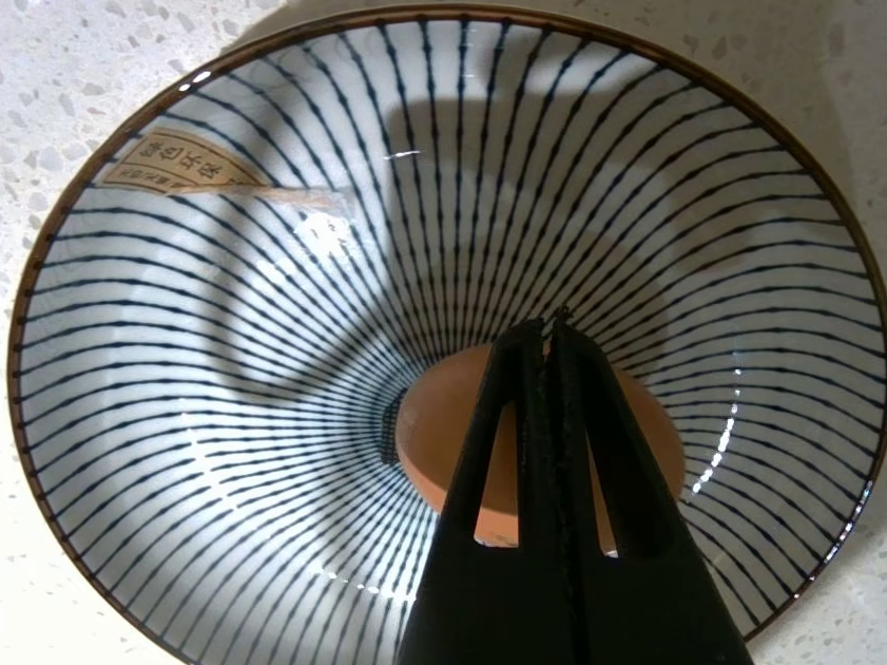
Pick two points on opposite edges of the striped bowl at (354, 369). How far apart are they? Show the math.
Physical size ≈ 17.6 cm
Edge pixels: (17, 444), (868, 257)
Apparent size = sqrt((868 - 17)^2 + (444 - 257)^2) = 871 px
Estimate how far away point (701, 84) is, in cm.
12.5
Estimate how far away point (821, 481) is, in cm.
16.0
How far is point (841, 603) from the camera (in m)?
0.215
